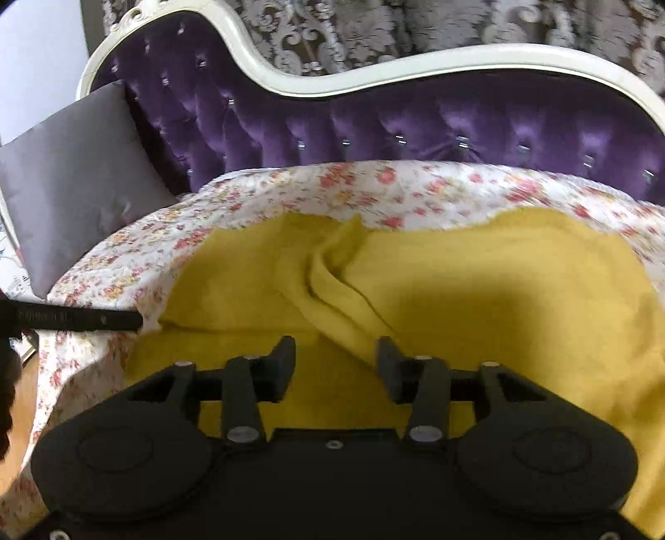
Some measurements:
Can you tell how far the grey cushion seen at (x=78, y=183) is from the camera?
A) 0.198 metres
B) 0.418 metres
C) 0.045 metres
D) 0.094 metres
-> B
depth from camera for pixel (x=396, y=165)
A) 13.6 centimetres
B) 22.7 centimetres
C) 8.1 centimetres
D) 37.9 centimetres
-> D
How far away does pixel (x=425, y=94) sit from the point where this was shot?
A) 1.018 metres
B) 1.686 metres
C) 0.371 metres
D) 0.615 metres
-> C
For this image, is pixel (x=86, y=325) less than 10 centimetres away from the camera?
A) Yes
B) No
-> B
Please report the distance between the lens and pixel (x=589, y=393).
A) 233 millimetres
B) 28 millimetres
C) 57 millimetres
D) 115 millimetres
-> D
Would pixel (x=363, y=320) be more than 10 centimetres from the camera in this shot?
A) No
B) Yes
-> B
